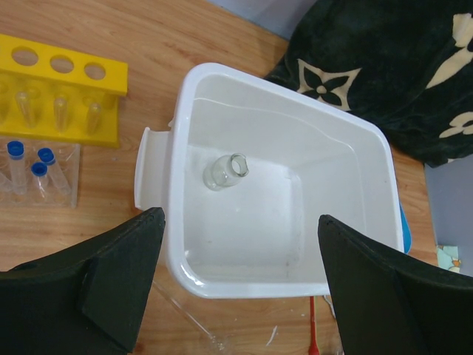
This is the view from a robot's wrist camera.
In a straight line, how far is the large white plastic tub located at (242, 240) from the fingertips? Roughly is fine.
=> 13 in.
